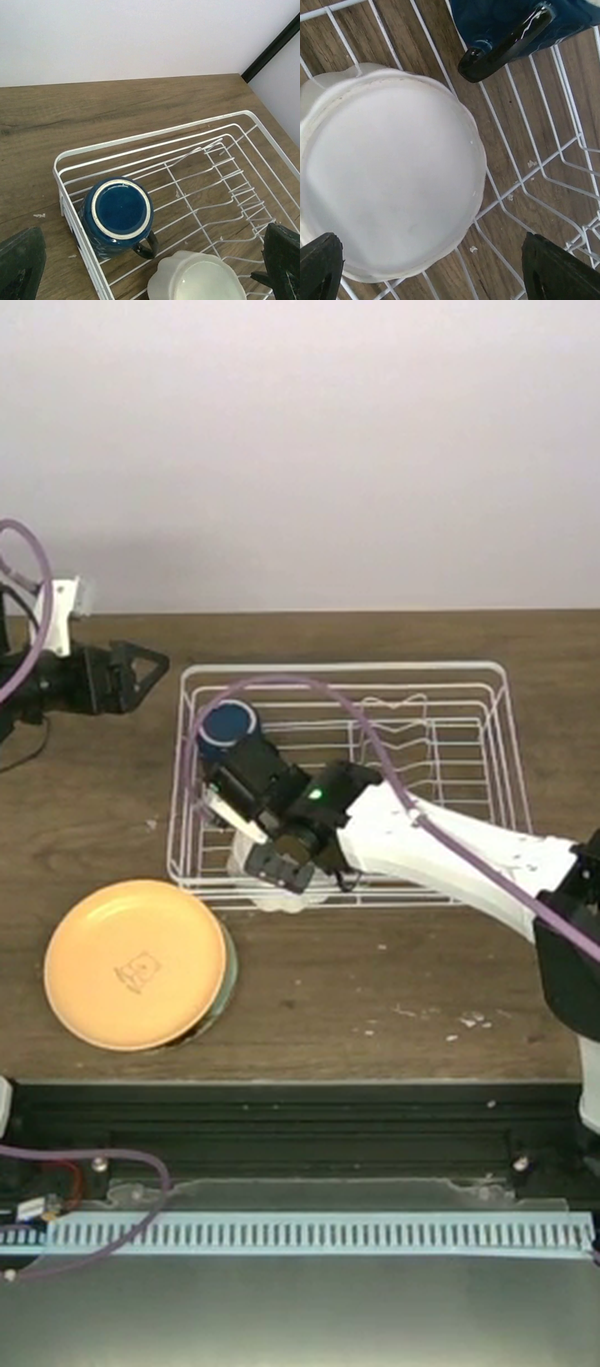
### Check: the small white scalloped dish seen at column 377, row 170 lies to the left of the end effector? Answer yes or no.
Yes

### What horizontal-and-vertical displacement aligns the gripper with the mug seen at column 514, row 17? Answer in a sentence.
You'd go 2.0 inches right and 3.3 inches up.

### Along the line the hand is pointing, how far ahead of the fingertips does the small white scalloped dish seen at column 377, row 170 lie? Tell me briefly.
1.7 inches along the approach axis.

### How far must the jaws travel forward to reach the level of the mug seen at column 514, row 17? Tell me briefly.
4.4 inches.

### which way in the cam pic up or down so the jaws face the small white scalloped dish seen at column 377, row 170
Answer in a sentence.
Shift up.

